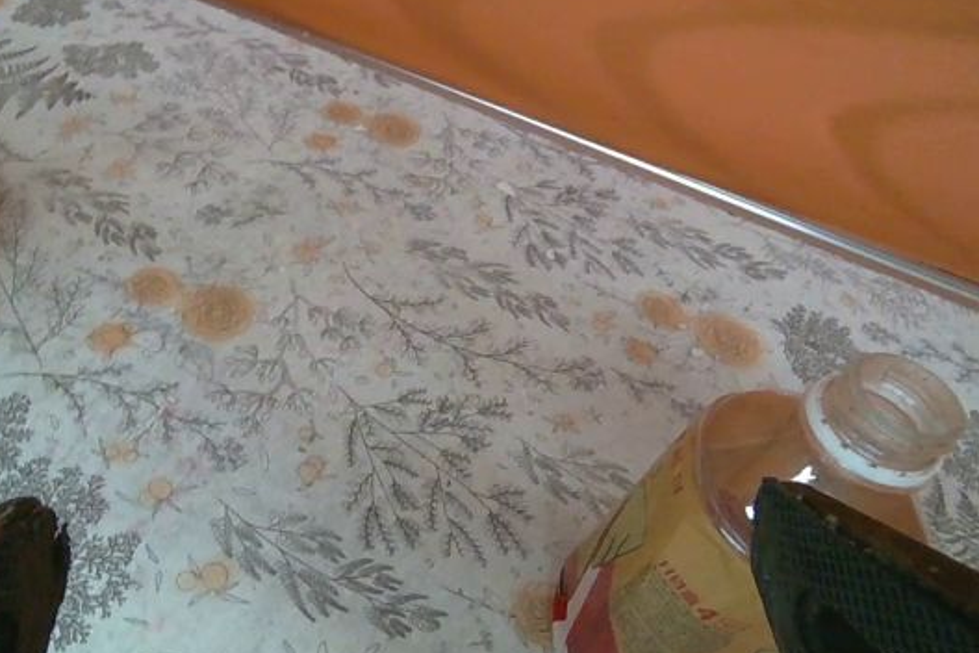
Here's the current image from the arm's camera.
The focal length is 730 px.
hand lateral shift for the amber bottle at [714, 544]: right: 83 millimeters
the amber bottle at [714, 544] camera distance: 190 millimeters
